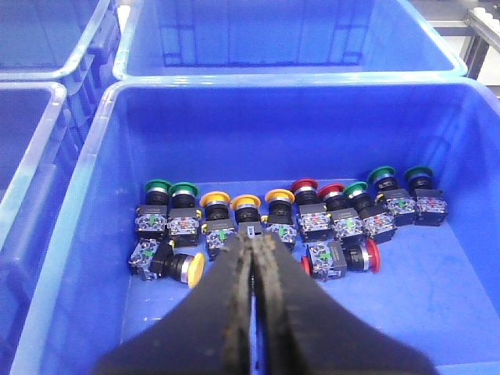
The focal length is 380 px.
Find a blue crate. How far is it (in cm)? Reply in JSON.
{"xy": [332, 39], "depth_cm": 71.9}
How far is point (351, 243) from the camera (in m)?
0.454
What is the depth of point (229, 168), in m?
0.507
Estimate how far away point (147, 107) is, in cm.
43.2
